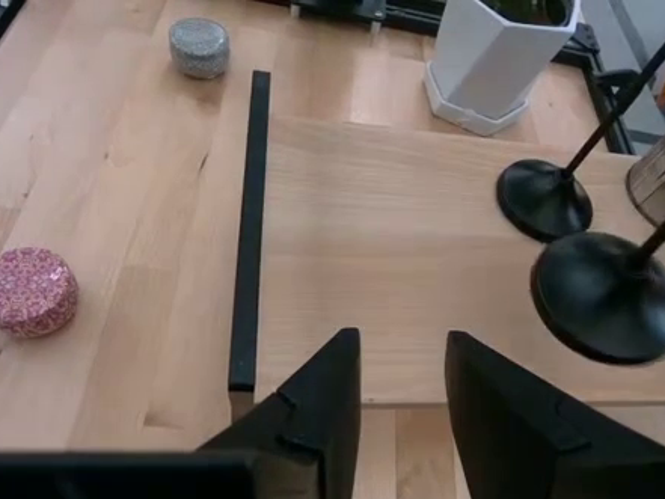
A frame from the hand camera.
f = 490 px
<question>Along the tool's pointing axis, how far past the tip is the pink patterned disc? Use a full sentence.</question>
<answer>The forward distance from the fingertips along the tool axis to the pink patterned disc is 218 mm.</answer>
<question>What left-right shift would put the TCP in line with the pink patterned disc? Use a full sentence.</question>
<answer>Taken left-right from the claw, the pink patterned disc is located 249 mm to the left.</answer>
